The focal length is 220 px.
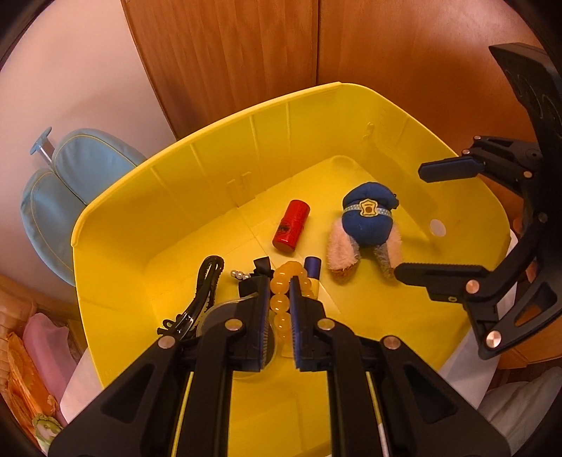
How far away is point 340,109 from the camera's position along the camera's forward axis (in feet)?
0.72

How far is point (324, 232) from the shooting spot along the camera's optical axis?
239 mm

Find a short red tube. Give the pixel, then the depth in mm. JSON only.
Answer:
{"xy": [292, 227], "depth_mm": 215}

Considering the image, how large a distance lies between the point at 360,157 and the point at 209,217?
216 mm

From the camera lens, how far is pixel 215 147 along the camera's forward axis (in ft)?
0.59

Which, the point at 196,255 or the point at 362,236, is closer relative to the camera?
the point at 362,236

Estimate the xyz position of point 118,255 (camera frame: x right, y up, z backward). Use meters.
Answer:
(-0.171, -0.026, -0.182)

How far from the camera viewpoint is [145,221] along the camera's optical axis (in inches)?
7.58

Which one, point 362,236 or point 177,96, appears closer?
point 362,236

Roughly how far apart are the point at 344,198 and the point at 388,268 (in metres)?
0.09

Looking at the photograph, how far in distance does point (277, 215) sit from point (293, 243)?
5.4cm

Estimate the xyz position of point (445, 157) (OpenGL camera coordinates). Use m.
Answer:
(0.159, 0.069, -0.151)

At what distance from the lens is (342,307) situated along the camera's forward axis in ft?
0.66

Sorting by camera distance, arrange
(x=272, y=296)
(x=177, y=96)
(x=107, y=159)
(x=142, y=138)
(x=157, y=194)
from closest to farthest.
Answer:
(x=272, y=296), (x=157, y=194), (x=107, y=159), (x=177, y=96), (x=142, y=138)

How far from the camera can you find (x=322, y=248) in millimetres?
230

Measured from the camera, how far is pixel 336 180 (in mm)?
273

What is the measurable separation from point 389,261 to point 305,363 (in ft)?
0.51

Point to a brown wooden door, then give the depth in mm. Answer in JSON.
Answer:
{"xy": [246, 63], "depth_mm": 366}

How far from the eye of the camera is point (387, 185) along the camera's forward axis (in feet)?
0.83
